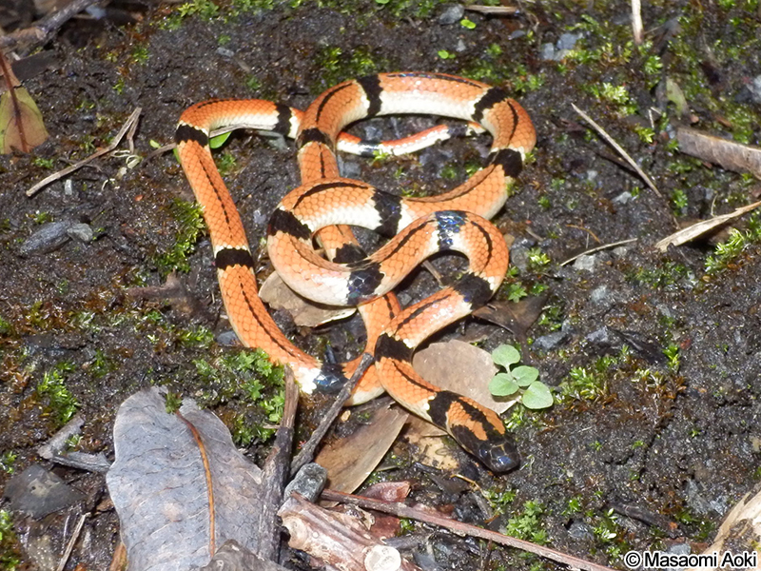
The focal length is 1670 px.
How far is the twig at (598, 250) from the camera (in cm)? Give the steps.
Edge pixels: (559, 264), (636, 238)
True size ≈ 2.0 cm
Size in the image = sqrt((636 - 559)^2 + (264 - 238)^2) = 81 px
Distance = focal length * true size / size in the image = 1670 * 2.0 / 81 = 41.2 cm
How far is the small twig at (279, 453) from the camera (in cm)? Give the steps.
Edge pixels: (289, 370), (264, 558)
True size ≈ 4.2 cm
Size in the image = sqrt((289 - 264)^2 + (558 - 370)^2) = 190 px
Distance = focal length * true size / size in the image = 1670 * 4.2 / 190 = 36.9 cm
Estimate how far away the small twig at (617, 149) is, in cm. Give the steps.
Edge pixels: (571, 102), (661, 194)
True size ≈ 3.2 cm
Size in the image = sqrt((661 - 571)^2 + (194 - 102)^2) = 129 px
Distance = focal length * true size / size in the image = 1670 * 3.2 / 129 = 41.4 cm
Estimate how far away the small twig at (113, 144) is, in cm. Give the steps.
Edge pixels: (27, 196), (141, 110)
True size ≈ 3.6 cm
Size in the image = sqrt((141 - 27)^2 + (196 - 110)^2) = 143 px
Distance = focal length * true size / size in the image = 1670 * 3.6 / 143 = 42.0 cm
